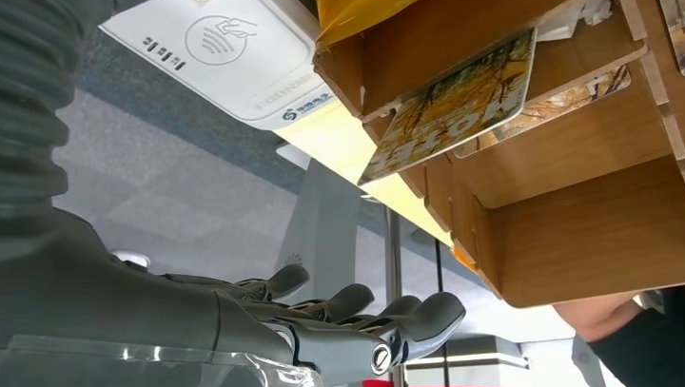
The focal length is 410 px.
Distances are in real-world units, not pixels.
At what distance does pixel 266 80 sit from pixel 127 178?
2.02 meters

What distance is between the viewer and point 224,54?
21.7cm

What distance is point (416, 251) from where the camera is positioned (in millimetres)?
2692

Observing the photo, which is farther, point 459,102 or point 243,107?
point 243,107

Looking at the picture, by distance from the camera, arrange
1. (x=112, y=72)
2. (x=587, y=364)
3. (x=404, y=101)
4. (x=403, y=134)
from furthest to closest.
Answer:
1. (x=587, y=364)
2. (x=112, y=72)
3. (x=404, y=101)
4. (x=403, y=134)

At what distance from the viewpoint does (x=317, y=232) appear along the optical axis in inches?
53.18

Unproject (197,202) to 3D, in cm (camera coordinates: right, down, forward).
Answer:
(-77.4, 4.7, 217.8)

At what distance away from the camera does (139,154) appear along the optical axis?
70.44 inches

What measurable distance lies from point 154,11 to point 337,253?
4.043 ft

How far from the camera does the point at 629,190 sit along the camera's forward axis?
206mm

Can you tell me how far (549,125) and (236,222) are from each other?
2314 millimetres

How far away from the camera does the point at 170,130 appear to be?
5.345ft

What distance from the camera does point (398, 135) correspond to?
0.14m

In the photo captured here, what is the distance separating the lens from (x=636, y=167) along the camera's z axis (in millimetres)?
208

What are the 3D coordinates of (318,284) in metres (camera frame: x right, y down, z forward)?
(-0.077, 0.290, 1.287)

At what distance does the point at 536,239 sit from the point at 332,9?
16.2 centimetres

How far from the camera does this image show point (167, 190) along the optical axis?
2075 millimetres

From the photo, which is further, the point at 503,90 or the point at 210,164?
the point at 210,164

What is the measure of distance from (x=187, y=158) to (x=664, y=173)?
1.81m

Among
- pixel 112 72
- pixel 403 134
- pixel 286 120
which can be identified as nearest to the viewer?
pixel 403 134

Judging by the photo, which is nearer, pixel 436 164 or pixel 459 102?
pixel 459 102

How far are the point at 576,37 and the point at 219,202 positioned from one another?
7.061 feet

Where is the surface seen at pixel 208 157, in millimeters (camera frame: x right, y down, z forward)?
(-582, -156, 1785)
